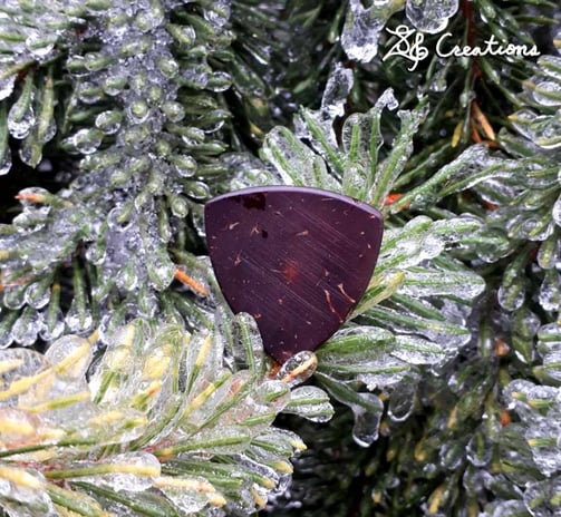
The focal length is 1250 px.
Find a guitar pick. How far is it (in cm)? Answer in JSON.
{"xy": [291, 260], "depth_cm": 20.9}
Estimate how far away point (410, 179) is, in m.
0.253
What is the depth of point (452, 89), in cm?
25.9
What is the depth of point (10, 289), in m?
0.241
